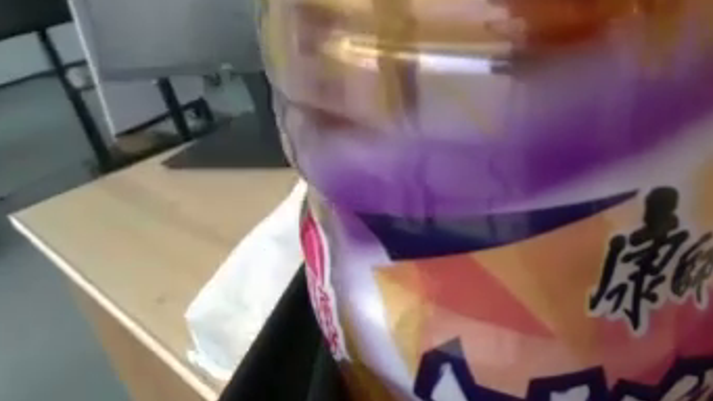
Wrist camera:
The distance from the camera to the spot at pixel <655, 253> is 6.2 cm.
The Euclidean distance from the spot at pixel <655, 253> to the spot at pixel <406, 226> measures 2.4 cm.
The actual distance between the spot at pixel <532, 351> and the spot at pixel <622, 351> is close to 0.9 cm.
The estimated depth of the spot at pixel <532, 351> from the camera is 6.7 cm.
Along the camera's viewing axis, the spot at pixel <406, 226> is 6.7 cm out.
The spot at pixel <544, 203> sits 6.1 cm from the camera.
